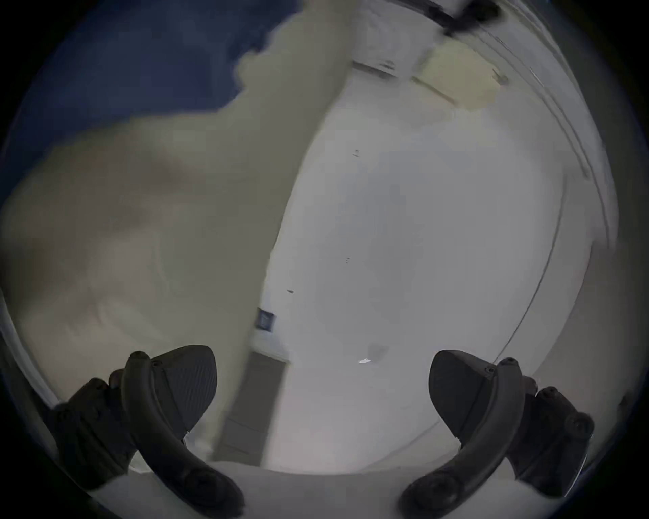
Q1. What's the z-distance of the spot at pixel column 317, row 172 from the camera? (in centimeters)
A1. I'd estimate 108.0 cm.

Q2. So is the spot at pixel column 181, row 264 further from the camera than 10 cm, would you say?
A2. yes

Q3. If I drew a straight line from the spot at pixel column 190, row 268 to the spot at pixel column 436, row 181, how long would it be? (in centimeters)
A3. Roughly 136.9 cm.

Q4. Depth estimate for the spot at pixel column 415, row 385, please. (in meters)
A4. Depth: 1.471 m.

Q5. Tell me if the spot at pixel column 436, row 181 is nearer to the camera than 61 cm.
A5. no

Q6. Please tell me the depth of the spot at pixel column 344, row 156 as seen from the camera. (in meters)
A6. Approximately 1.052 m.

